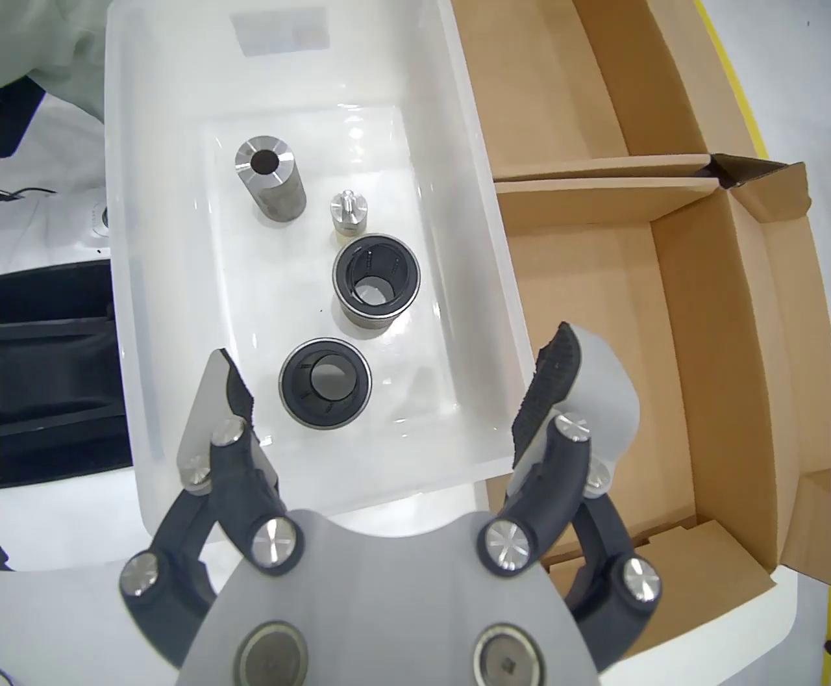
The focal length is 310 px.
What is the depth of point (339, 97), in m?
0.253
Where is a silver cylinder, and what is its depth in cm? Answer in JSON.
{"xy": [272, 176], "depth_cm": 19.9}
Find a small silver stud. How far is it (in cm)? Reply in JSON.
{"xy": [348, 210], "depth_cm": 20.2}
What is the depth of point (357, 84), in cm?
24.5
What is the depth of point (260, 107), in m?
0.247
